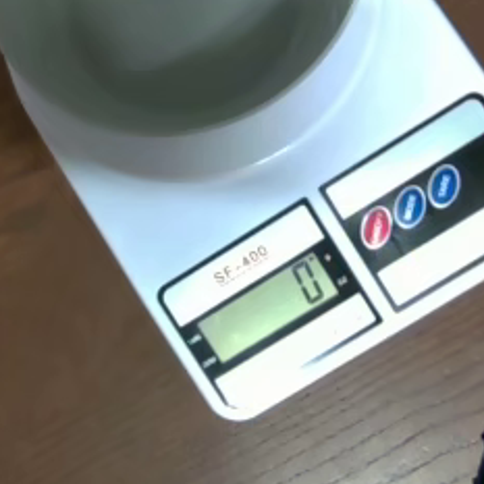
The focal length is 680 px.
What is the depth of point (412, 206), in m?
0.250
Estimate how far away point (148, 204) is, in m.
0.260
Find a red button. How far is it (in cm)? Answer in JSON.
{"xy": [377, 223], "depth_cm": 25.2}
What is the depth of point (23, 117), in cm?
29.1
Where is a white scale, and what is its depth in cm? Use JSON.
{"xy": [293, 254], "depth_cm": 25.5}
